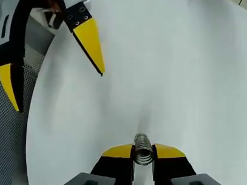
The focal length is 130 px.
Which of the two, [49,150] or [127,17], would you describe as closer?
[49,150]

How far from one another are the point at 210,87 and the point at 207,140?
0.273ft

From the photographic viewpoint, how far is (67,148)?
0.521 feet

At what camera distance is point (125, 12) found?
20.7cm

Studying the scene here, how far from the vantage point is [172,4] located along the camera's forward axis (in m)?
0.21

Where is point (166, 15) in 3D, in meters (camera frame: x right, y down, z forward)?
(0.076, -0.146, 0.201)

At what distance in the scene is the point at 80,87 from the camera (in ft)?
0.58

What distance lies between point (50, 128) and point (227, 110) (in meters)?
0.28

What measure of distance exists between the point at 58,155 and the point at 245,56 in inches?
15.67

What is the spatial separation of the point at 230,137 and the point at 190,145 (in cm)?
7.9

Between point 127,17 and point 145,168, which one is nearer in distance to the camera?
point 145,168

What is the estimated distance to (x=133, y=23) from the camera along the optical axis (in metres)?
0.20

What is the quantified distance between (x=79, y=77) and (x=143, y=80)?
93mm

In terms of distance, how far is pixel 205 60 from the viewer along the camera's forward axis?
0.577ft

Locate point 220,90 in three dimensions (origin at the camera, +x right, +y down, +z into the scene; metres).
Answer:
(0.154, -0.002, 0.163)

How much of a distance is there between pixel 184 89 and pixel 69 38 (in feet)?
0.69

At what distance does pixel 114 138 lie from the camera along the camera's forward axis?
159 mm

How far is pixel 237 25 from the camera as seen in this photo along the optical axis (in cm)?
19.3

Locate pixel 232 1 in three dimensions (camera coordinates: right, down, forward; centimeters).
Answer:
(33.9, -29.8, 21.6)

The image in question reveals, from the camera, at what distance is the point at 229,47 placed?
0.591ft

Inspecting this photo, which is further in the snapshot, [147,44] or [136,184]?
[147,44]
